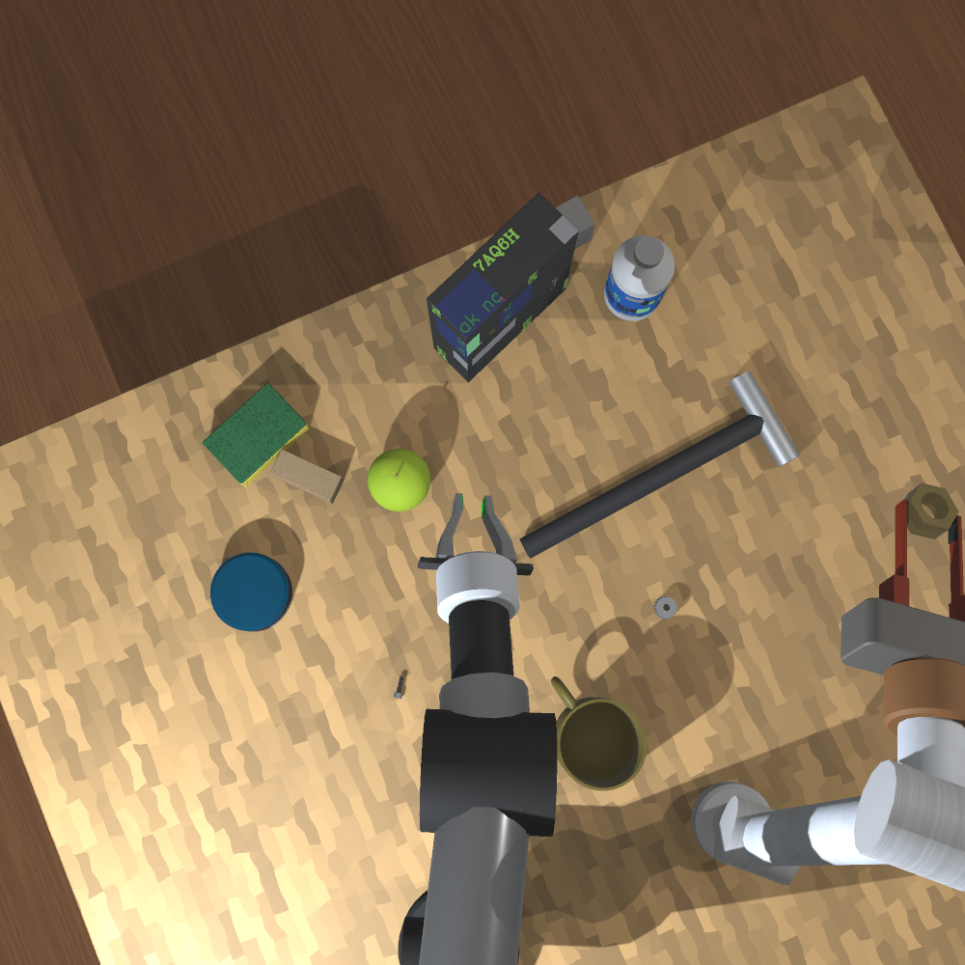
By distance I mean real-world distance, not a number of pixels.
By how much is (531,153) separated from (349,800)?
1403 mm

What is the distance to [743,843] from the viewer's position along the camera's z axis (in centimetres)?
111.3

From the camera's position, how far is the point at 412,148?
2.278m

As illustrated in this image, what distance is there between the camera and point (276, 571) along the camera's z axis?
1.292 meters

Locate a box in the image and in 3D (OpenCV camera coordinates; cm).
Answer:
[502, 287], at (2.0, -19.3, 117.9)

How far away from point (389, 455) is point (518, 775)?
1.558 ft

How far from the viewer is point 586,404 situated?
1.356 m

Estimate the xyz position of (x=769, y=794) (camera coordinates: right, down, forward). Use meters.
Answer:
(0.310, 0.337, 1.291)

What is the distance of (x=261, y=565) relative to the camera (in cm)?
129.3

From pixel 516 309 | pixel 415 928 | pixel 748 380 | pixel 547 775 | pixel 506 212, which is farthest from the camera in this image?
pixel 506 212

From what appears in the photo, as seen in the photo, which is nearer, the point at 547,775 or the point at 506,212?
the point at 547,775

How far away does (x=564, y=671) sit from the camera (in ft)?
4.301

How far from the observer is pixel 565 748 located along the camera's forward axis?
4.247ft

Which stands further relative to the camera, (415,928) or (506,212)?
(506,212)

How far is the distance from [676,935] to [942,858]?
581 millimetres

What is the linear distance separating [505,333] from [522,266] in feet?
0.431

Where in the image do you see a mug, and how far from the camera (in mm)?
(598,740), 1296 mm

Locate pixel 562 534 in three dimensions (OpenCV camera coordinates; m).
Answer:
(0.087, 0.057, 1.310)

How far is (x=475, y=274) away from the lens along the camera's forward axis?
1.181 m
